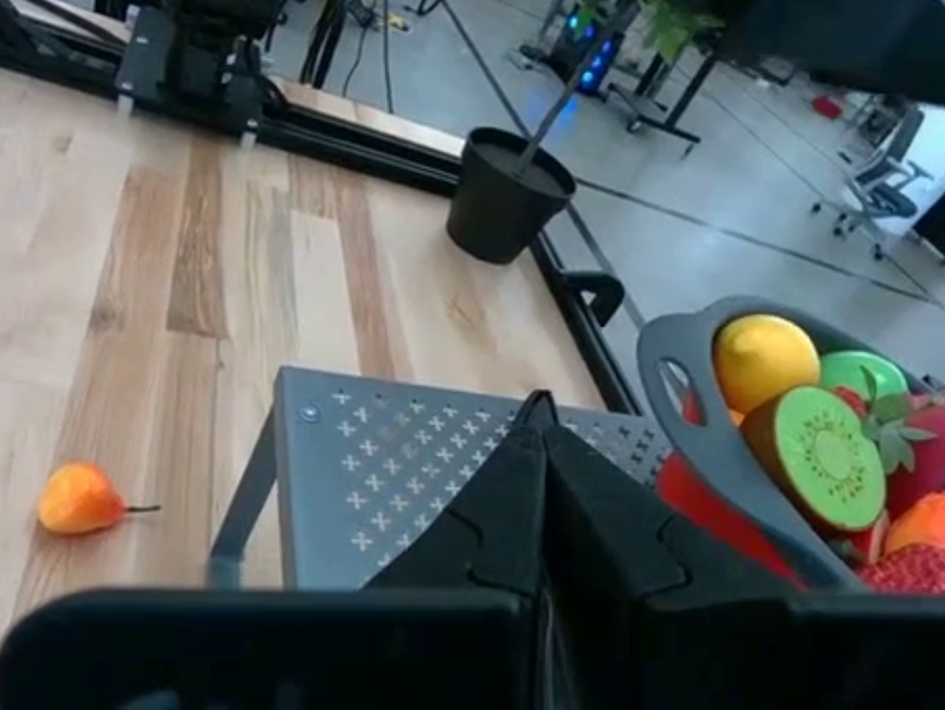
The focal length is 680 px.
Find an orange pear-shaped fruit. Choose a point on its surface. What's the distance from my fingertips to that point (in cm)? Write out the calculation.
Where the fingertips would meet: pixel (542, 454), depth ≈ 10.9 cm
Orange pear-shaped fruit: pixel (82, 504), depth ≈ 30.6 cm
Forward = object depth − fingertip depth = 30.6 − 10.9 = 19.7 cm
Right of the fingertips ≈ -19.1 cm
Down from the fingertips ≈ 5.7 cm
Straight-line distance = √(forward² + right² + down²) = √(19.7² + (-19.1)² + 5.7²) = 28.0 cm
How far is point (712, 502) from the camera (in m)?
0.240
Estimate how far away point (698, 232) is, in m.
3.848
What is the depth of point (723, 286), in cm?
340.3
